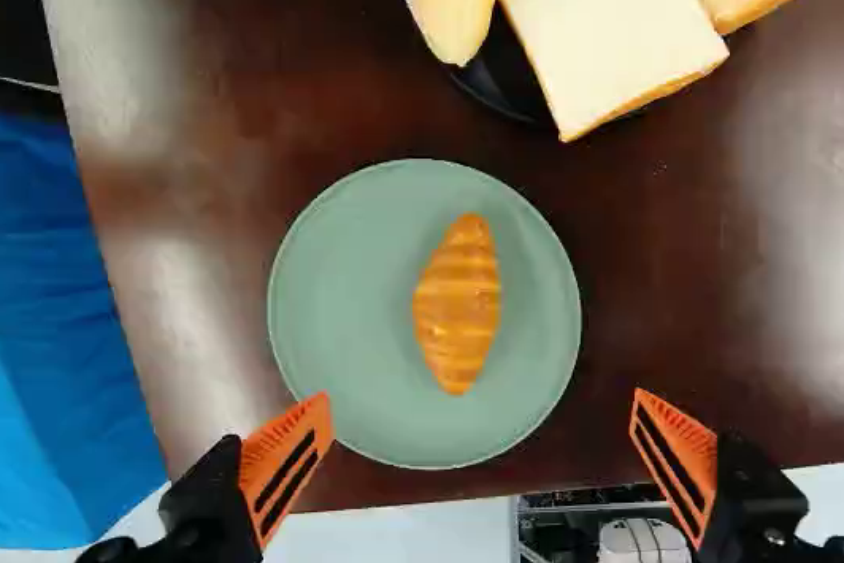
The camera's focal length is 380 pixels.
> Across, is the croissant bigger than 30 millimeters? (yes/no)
yes
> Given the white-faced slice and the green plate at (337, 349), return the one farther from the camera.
the green plate
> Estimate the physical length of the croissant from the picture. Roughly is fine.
~138 millimeters
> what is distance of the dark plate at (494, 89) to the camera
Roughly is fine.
~280 millimeters
